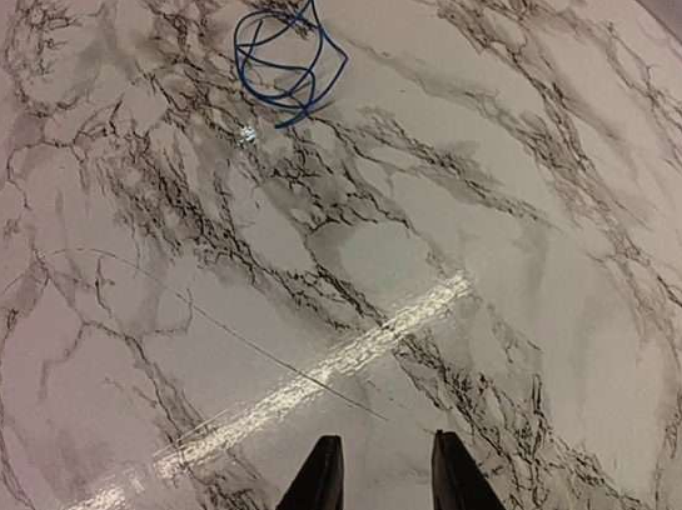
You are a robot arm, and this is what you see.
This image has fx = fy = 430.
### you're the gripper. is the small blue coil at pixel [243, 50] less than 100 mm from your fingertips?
No

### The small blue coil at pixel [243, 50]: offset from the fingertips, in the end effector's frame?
Left by 95 mm, up by 85 mm, forward by 229 mm

